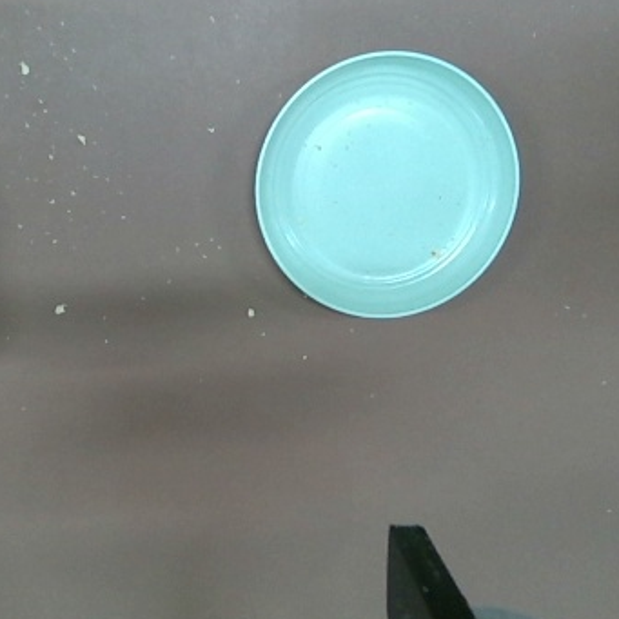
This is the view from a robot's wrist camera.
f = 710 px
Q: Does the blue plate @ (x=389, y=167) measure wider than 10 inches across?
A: no
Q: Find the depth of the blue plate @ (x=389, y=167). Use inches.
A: 21.1
